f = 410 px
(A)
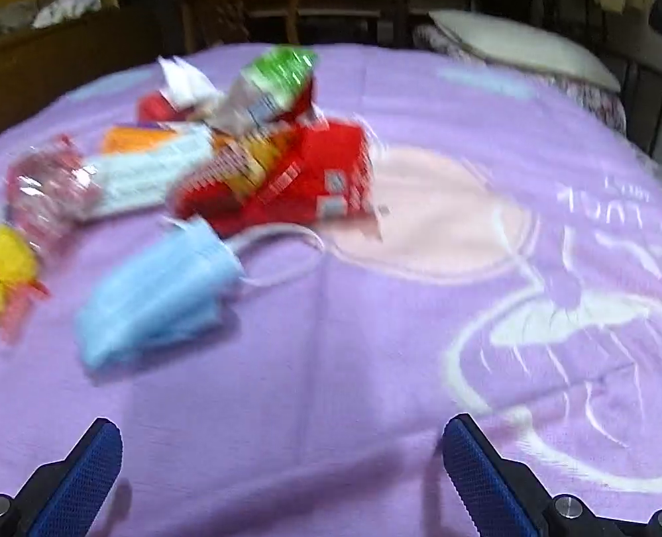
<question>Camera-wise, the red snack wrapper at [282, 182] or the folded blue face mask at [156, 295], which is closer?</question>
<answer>the folded blue face mask</answer>
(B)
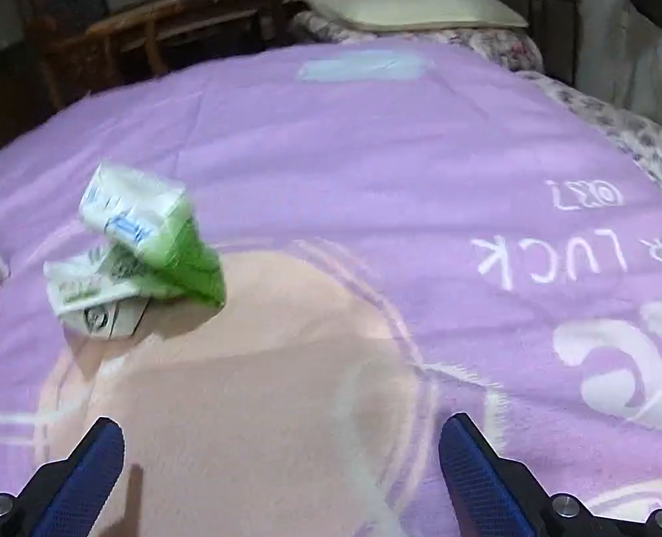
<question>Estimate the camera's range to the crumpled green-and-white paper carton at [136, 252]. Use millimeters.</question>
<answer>roughly 139 mm</answer>
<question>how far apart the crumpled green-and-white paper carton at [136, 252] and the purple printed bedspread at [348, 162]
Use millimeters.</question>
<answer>roughly 149 mm</answer>
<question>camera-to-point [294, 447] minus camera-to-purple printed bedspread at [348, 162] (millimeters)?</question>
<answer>roughly -132 mm</answer>
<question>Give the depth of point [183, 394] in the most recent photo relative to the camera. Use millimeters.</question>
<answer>roughly 133 mm</answer>
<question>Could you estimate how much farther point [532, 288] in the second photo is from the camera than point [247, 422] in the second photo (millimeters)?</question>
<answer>roughly 37 mm</answer>
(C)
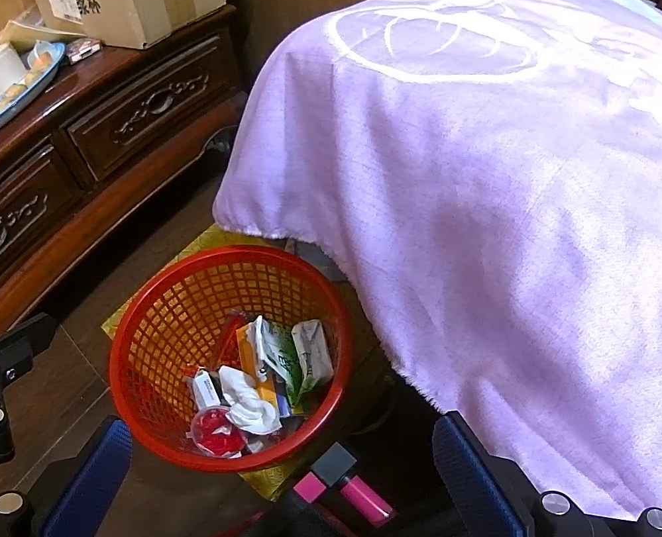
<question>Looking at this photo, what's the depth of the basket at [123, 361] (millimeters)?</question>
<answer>roughly 316 mm</answer>
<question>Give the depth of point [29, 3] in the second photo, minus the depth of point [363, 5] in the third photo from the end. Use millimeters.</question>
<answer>395 mm</answer>
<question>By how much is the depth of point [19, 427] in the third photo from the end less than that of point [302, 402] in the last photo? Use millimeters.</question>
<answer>247 mm</answer>
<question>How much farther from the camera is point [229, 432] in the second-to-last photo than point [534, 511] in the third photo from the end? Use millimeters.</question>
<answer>57 mm</answer>
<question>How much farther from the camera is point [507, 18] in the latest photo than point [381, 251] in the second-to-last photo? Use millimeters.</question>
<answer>93 mm</answer>
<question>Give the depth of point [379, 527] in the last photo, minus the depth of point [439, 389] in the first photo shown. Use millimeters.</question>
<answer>62 mm</answer>
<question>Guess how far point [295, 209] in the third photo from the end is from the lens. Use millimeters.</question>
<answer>roughly 205 mm</answer>
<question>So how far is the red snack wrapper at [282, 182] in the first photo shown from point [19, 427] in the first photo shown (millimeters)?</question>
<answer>roughly 166 mm</answer>
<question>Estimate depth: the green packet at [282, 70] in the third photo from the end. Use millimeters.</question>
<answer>roughly 224 mm</answer>
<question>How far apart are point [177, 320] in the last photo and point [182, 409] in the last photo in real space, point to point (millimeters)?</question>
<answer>roughly 106 mm</answer>
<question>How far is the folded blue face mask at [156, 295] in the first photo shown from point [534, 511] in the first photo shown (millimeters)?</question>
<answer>roughly 138 mm</answer>
